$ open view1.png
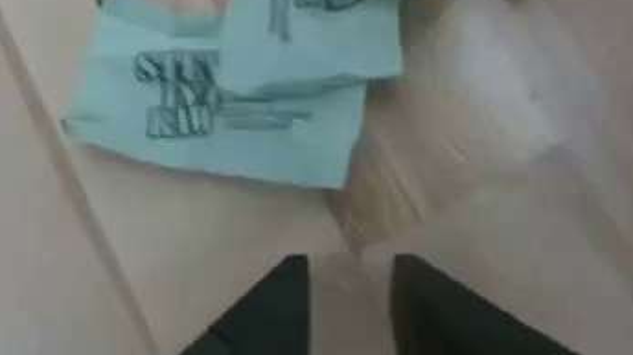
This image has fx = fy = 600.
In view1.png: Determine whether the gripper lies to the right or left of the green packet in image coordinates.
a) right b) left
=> a
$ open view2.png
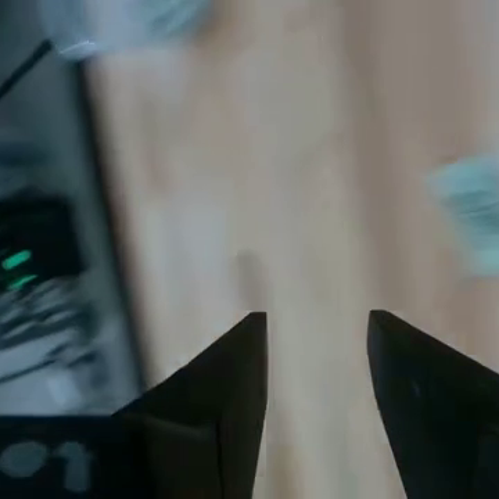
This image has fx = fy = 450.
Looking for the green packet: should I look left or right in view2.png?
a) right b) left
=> a
